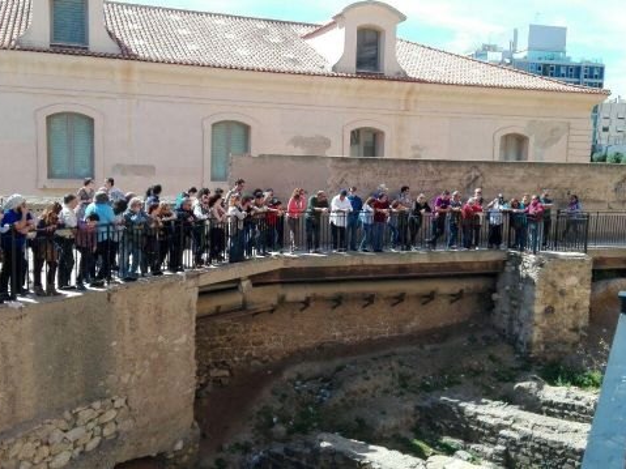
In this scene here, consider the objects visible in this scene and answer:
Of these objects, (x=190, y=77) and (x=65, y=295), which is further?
(x=190, y=77)

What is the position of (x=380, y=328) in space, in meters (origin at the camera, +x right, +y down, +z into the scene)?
(1.57, 2.17, 16.42)

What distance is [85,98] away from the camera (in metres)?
19.4

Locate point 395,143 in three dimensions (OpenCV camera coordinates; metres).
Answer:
(2.70, -3.00, 23.31)

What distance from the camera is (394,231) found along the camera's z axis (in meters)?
15.5

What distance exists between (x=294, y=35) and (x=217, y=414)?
50.1ft

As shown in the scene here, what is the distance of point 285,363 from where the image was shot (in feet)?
49.8

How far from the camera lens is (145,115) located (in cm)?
2009

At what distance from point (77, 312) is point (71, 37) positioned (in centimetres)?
1211

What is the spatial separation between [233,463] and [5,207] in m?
5.96

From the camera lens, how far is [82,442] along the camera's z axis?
986cm

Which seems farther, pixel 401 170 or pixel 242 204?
pixel 401 170

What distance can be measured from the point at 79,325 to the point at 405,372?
7836 mm

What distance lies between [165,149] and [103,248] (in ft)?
35.2

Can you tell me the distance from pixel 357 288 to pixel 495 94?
11.4 metres

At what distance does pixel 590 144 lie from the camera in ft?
83.0

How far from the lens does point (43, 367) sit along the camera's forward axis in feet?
30.3

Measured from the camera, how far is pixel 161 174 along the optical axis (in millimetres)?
20528

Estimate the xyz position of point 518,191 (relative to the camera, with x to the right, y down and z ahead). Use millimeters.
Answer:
(5148, -1082, 17814)

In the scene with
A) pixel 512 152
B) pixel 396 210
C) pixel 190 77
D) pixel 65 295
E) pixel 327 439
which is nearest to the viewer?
pixel 65 295

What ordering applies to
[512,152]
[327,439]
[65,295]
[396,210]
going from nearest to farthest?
[65,295] → [327,439] → [396,210] → [512,152]

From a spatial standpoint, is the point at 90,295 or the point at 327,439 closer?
the point at 90,295

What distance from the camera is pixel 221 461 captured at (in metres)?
12.4
